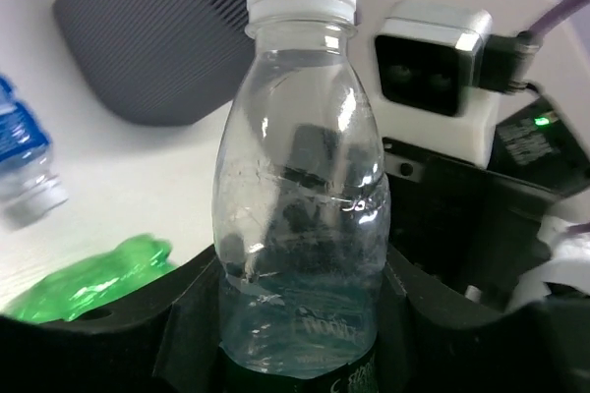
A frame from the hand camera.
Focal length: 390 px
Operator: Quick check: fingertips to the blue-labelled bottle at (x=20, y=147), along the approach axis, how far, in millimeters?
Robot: 145 millimeters.
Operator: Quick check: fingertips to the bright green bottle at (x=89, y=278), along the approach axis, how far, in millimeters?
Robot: 68 millimeters.
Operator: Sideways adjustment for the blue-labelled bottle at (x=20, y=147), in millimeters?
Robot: 233 millimeters left.
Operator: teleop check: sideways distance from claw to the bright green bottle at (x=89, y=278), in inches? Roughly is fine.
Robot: 7 inches left.
